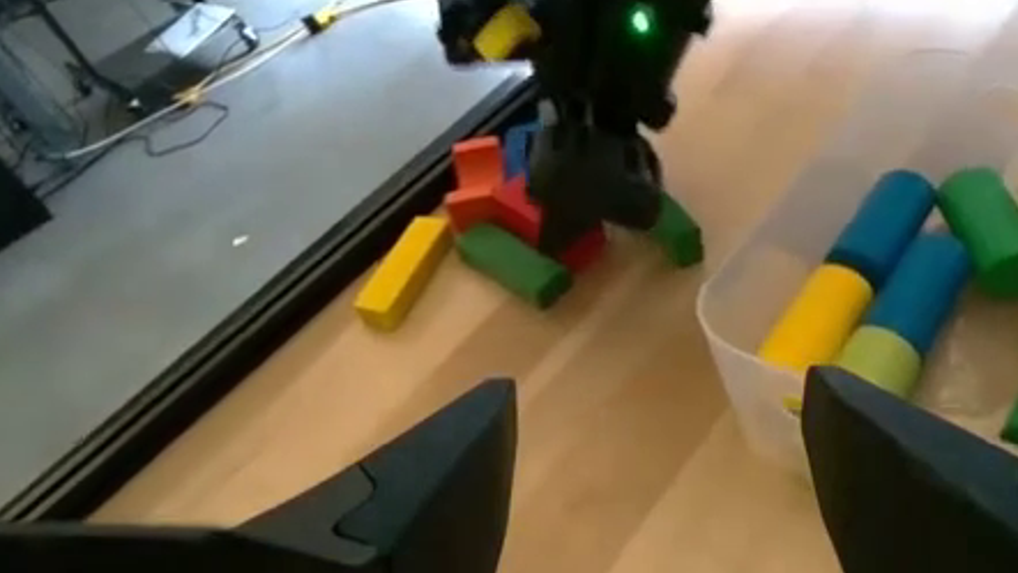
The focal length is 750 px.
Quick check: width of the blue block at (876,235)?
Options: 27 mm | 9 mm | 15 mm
27 mm
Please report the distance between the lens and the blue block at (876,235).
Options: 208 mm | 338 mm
338 mm
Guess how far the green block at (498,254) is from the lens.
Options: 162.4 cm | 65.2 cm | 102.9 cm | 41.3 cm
41.3 cm
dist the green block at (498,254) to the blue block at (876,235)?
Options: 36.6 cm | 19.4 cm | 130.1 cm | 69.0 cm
19.4 cm
